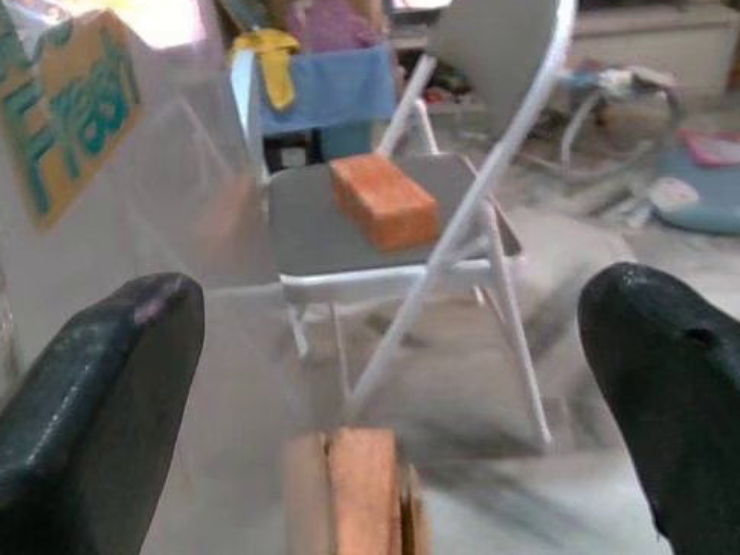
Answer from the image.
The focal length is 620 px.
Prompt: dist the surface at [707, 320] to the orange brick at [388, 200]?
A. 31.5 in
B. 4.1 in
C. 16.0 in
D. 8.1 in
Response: A

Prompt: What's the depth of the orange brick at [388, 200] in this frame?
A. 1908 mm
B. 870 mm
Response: B

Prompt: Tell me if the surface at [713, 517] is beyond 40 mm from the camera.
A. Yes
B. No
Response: A

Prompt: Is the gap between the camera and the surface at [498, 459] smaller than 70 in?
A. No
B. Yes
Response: B

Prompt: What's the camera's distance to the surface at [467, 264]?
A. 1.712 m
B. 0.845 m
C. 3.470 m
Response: B

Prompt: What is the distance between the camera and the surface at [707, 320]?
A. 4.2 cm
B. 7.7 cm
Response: B

